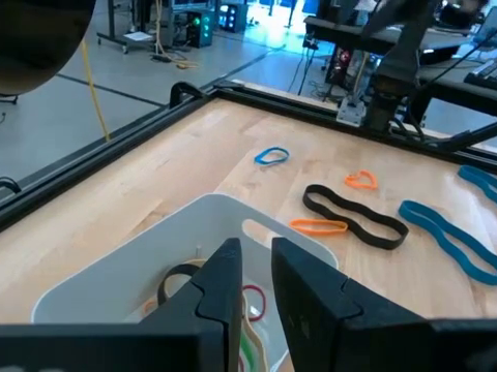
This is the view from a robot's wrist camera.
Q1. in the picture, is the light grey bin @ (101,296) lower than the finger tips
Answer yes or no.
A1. Yes.

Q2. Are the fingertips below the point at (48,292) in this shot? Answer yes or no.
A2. No.

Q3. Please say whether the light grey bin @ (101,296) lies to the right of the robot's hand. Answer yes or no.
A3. No.

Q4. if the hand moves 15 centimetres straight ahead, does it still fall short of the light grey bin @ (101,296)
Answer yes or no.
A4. No.

